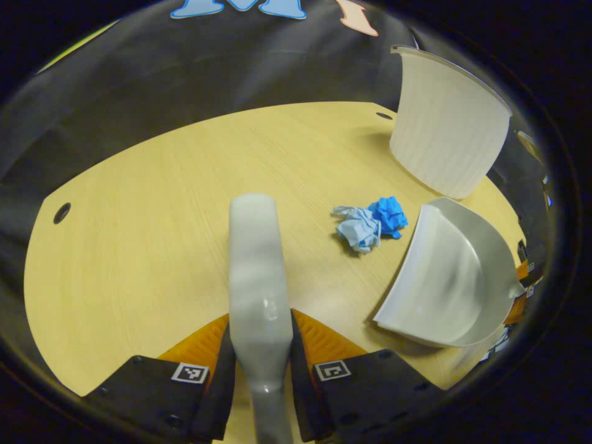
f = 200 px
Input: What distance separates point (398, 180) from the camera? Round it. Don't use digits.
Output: eleven inches
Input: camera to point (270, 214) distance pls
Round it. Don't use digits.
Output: six inches
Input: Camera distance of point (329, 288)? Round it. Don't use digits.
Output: seven inches
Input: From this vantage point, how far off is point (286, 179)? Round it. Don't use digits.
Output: ten inches
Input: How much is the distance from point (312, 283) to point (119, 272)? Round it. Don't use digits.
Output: eight inches
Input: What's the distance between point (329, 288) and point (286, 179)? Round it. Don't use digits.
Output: six inches
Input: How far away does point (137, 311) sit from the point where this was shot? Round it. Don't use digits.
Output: five inches
